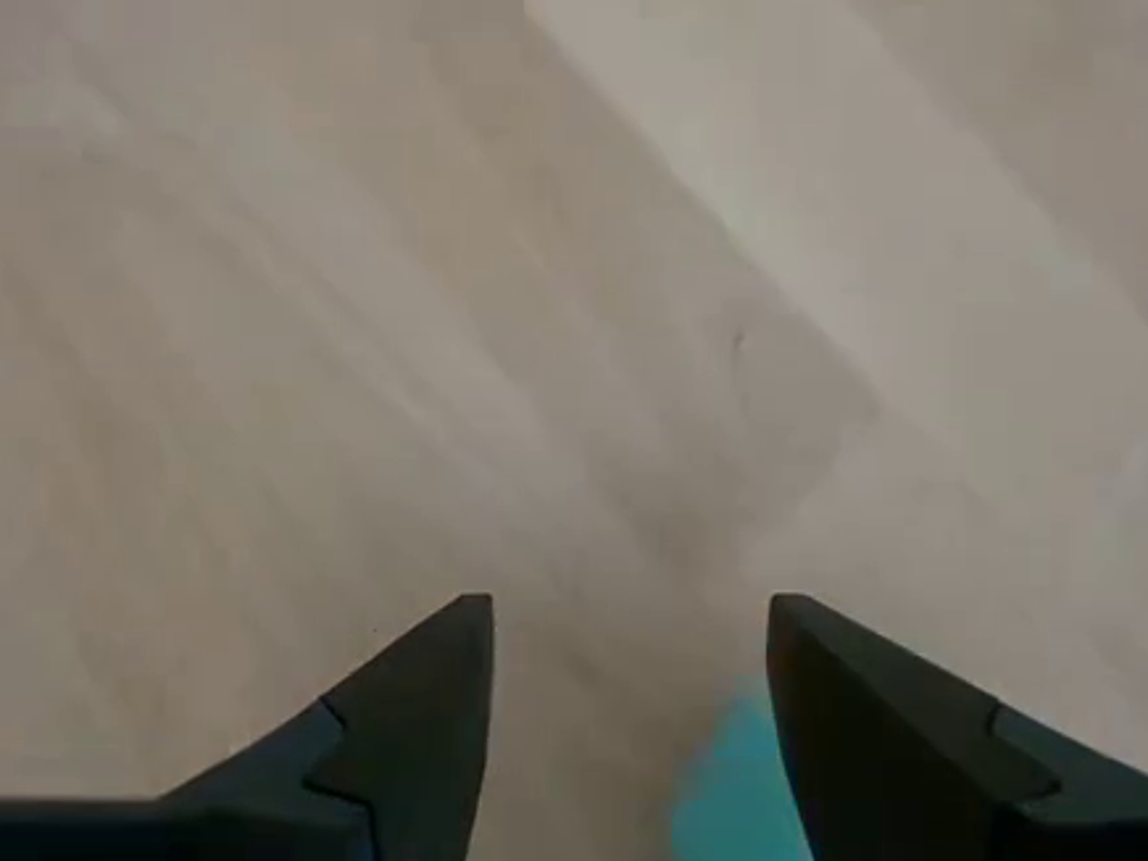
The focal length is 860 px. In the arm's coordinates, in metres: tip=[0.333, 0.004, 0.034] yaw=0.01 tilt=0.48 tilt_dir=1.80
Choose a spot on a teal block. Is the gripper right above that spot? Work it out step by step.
Teal block: pixel (743, 807)
Spot straight below the gripper: (635, 610)
Gap right in the picture ≈ 0.018 m
Gap up in the picture ≈ -0.033 m
Picture right, in the arm's axes = (cos(yaw), sin(yaw)) = (cos(0.01), sin(0.01)) = (1.000, 0.010)
Picture up, in the arm's axes = (-sin(yaw), cos(yaw)) = (-0.010, 1.000)
Move = gap right × picture right + gap up × picture up = 0.018 × (1.000, 0.010) + (-0.033) × (-0.010, 1.000) = (0.018, -0.033) m
Goal = tip + move = (0.333, 0.004) + (0.018, -0.033) = (0.351, -0.029) m
Length of the move = √(0.018² + (-0.033)²) = 0.038 m
Lined up (within 0.02 m)? 0.038 ≥ 0.02, so no
